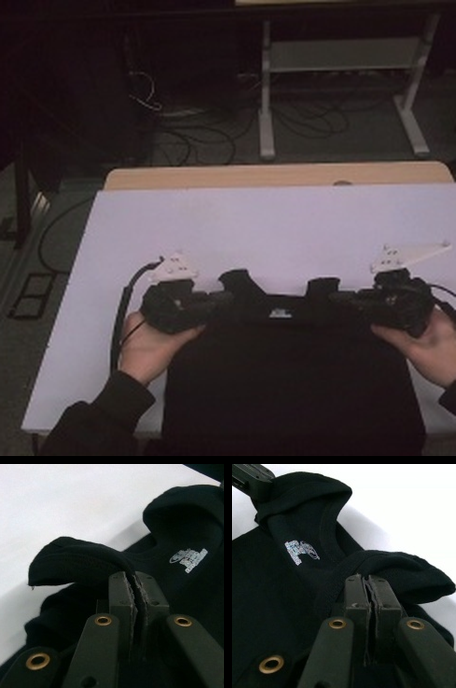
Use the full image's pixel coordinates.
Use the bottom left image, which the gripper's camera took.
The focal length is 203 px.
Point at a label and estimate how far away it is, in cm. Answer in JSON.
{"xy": [188, 557], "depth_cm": 16.3}
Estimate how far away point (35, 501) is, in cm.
29.5
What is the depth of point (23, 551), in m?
0.233
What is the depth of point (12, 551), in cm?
23.0
